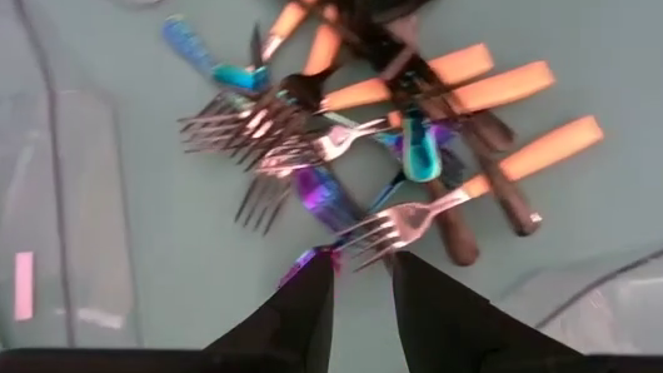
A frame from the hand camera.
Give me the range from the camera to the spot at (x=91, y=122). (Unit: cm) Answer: The spot at (x=91, y=122) sits about 26.3 cm away.
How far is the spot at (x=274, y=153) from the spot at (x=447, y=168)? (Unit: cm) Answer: That's roughly 11.2 cm.
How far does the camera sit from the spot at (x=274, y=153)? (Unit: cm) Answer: 26.2 cm, roughly.
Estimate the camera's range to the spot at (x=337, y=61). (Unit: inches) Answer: That's 10.9 in.
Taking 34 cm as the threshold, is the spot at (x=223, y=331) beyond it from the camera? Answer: no
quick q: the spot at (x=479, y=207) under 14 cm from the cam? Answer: no
